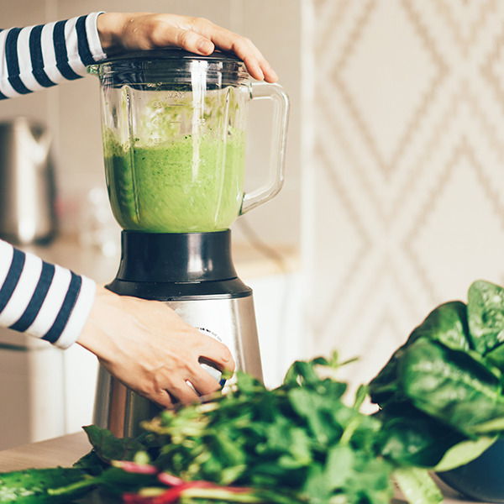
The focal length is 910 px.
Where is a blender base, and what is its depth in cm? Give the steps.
Location: (191, 298)
Opposite edges: (118, 436), (221, 231)
Size in pixels = sqrt((221 - 118)^2 + (436 - 231)^2) = 229 px
True size ≈ 22.1 cm
Depth = focal length * true size / size in pixels = 910 * 22.1 / 229 = 87.8 cm
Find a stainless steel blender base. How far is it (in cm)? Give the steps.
Location: (199, 317)
Opposite edges: (95, 424), (253, 308)
Size in pixels = sqrt((253 - 95)^2 + (424 - 308)^2) = 196 px
True size ≈ 18.9 cm
Depth = focal length * true size / size in pixels = 910 * 18.9 / 196 = 87.8 cm
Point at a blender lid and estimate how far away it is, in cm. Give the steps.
Location: (169, 66)
Opposite edges: (86, 68), (244, 66)
Size in pixels = sqrt((244 - 86)^2 + (68 - 66)^2) = 158 px
True size ≈ 15.5 cm
Depth = focal length * true size / size in pixels = 910 * 15.5 / 158 = 89.3 cm
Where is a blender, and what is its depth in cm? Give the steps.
Location: (182, 196)
Opposite edges: (135, 435), (186, 52)
Size in pixels = sqrt((186 - 135)^2 + (435 - 52)^2) = 386 px
True size ≈ 38.2 cm
Depth = focal length * true size / size in pixels = 910 * 38.2 / 386 = 90.1 cm
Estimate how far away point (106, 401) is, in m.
0.890
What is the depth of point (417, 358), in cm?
71.3
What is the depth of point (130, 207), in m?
0.911
